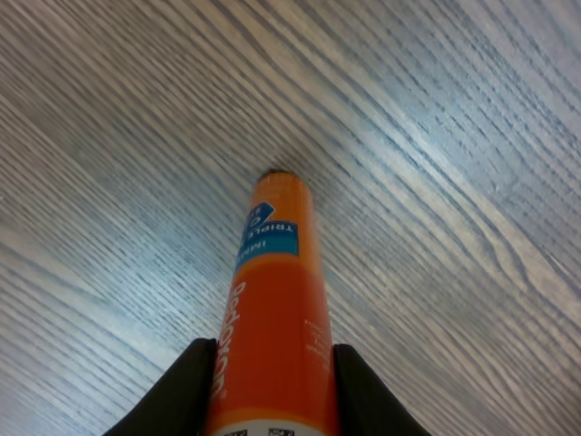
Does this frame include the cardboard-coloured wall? Nope
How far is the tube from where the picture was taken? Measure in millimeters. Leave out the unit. 100
